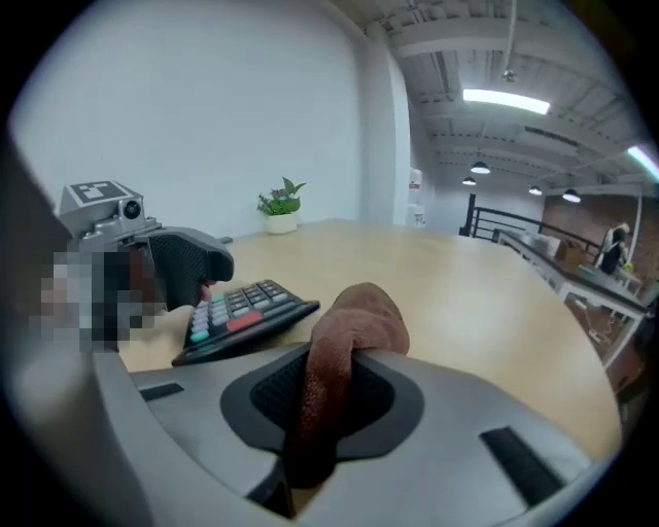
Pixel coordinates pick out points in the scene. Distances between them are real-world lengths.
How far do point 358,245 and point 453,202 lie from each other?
6405mm

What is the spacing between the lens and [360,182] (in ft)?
4.078

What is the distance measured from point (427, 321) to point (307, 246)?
0.357 m

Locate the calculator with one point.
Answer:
(242, 313)

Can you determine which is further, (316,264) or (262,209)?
(262,209)

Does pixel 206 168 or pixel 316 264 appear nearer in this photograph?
pixel 316 264

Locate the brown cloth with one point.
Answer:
(356,320)

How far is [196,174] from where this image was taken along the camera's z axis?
1.389 feet

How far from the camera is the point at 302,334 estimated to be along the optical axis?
0.150 meters

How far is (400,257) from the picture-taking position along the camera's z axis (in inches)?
13.91

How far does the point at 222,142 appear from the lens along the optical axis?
45.3 cm

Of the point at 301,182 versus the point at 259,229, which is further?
the point at 301,182

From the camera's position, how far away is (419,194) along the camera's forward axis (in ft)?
5.923

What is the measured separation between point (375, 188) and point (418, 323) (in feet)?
4.548

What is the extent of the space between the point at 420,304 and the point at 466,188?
6744mm

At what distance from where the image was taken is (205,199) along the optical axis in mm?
478

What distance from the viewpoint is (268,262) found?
1.098 ft

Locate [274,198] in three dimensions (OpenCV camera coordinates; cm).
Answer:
(-21.4, -24.9, 56.5)

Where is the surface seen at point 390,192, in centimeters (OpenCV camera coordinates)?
(54.2, -60.2, 124.2)
